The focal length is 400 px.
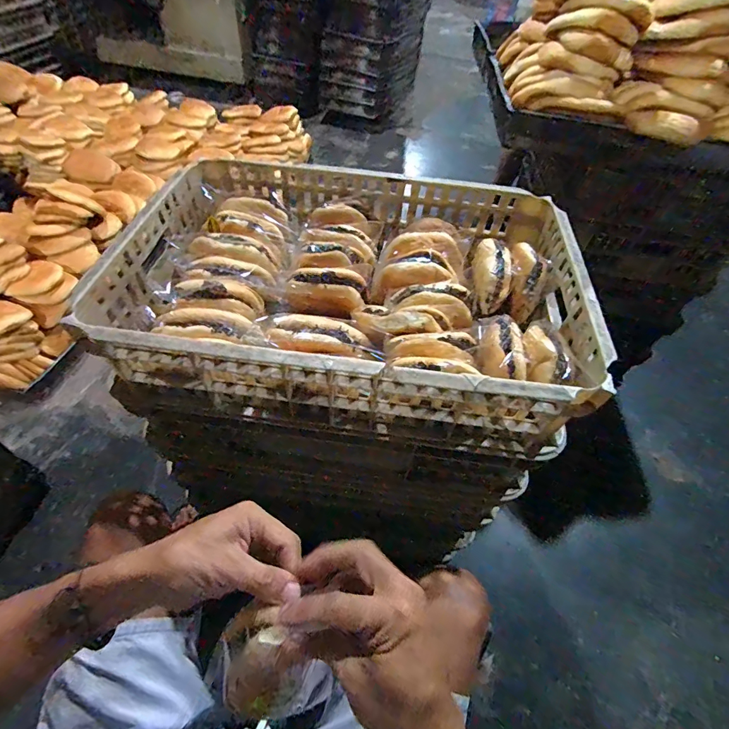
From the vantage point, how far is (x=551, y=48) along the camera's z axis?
68.6cm

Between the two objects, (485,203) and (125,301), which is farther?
(485,203)

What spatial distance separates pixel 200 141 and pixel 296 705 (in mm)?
2052

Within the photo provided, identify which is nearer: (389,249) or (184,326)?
(184,326)

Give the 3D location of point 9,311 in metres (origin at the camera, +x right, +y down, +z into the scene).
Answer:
(-0.926, -0.138, 1.055)

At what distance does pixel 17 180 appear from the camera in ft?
5.412

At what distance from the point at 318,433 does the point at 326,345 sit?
0.117 m

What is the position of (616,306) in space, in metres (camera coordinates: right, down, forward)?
(0.668, -0.153, 1.072)

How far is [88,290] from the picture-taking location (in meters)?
0.470

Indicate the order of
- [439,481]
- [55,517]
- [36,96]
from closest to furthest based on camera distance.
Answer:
[439,481], [55,517], [36,96]

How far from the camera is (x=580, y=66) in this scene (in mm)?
666

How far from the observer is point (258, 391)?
487 millimetres

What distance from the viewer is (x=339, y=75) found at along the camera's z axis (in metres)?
2.436

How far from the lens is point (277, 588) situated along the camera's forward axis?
0.297m

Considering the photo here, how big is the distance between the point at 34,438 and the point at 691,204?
1682 millimetres

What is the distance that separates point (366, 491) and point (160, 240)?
48.9 centimetres

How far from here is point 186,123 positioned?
188.4cm

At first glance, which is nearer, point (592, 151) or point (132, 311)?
point (132, 311)

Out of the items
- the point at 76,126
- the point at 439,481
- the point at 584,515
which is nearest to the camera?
the point at 439,481

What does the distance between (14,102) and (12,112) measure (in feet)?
0.148

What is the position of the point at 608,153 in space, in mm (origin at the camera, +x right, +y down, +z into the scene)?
(504, -436, 834)

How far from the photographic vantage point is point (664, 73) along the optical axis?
0.712m

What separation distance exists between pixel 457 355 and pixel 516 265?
20.7 cm
